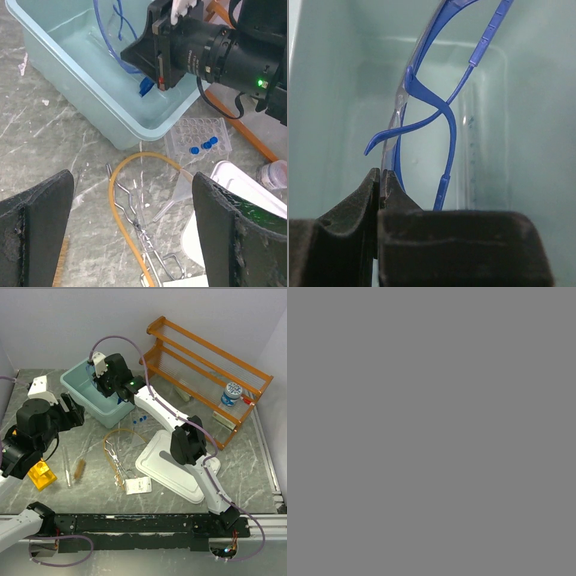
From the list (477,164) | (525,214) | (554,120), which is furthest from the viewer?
(477,164)

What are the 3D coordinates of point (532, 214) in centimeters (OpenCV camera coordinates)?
(8.0, 5.8, 22.6)

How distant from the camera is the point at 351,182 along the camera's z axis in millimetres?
281

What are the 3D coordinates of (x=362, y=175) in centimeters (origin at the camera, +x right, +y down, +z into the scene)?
(-8.0, 3.6, 28.5)

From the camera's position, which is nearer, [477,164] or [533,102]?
[533,102]

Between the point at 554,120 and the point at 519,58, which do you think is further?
the point at 519,58

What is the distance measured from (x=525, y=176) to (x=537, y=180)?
1.8cm

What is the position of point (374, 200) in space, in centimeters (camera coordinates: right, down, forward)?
(-2.3, 2.3, 10.0)

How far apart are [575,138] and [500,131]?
9.7cm

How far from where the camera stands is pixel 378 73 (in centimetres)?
30.7

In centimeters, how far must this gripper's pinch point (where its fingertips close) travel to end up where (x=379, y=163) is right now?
14.7

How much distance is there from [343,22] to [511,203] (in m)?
0.23

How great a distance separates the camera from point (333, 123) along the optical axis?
0.24m

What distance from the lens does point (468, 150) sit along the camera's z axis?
1.002 feet

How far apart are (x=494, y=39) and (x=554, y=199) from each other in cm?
16.6

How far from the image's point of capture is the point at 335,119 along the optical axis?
0.830 ft

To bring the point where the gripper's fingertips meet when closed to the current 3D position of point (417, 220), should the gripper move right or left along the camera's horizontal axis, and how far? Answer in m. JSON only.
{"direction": "right", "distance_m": 0.026}

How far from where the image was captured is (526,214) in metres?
0.23

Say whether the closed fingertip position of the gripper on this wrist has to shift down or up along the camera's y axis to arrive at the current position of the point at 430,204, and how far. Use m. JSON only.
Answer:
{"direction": "down", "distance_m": 0.050}

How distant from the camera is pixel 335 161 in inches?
10.33

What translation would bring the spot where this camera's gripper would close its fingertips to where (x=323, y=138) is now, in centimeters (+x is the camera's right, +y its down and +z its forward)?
(-6.9, -2.3, 7.3)

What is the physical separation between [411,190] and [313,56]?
17.3 centimetres

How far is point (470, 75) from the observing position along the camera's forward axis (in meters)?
0.32

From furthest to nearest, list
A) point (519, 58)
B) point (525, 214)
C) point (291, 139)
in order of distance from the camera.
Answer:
point (519, 58)
point (525, 214)
point (291, 139)

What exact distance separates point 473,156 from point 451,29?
0.451ft

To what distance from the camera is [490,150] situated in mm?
295
